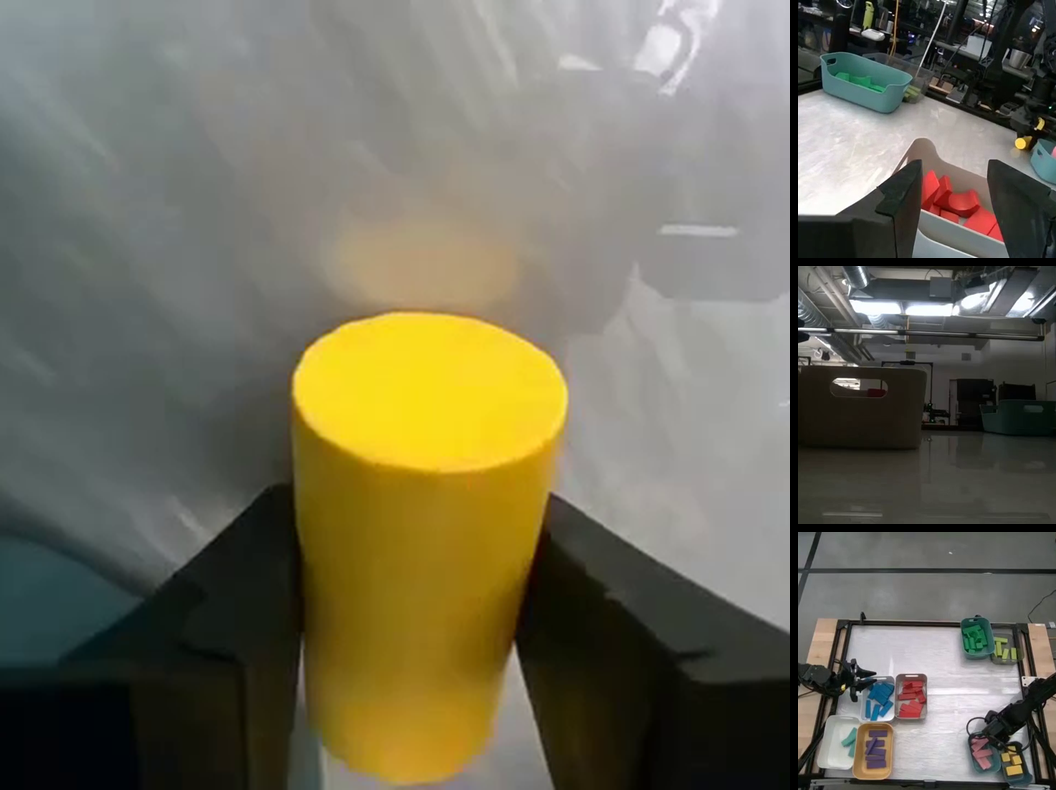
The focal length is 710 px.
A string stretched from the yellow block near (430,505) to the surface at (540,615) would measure three centimetres.
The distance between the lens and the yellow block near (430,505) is seven centimetres.
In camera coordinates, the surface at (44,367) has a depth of ten centimetres.
